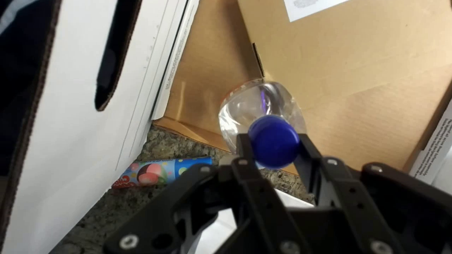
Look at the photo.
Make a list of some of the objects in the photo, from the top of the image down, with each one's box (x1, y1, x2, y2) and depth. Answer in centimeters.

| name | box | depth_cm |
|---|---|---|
| brown cardboard box | [155, 0, 452, 171] | 32.5 |
| white cardboard box | [2, 0, 198, 253] | 15.3 |
| colorful candy tube | [112, 157, 212, 188] | 35.4 |

